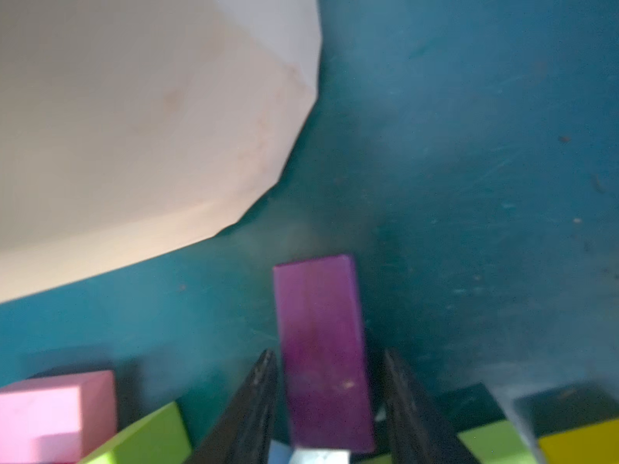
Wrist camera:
Pick the farther one: the long purple brick near column 318, row 321 or the point at column 108, row 381. Answer: The point at column 108, row 381.
Depth of the point at column 436, row 50 from the viewer (centimetres)? Answer: 9.7 centimeters.
In this image, which is closer: the point at column 238, row 336 or the point at column 579, row 239? Answer: The point at column 579, row 239.
What's the distance from my viewpoint to the point at column 522, row 311 (centimetres)? Answer: 8.5 centimeters.
How far away from the viewer does the point at column 523, row 236 sit (centimetres)? Answer: 8.6 centimeters.
What distance separates the point at column 408, row 229 from the camera (centimetres)? Answer: 9.6 centimeters.
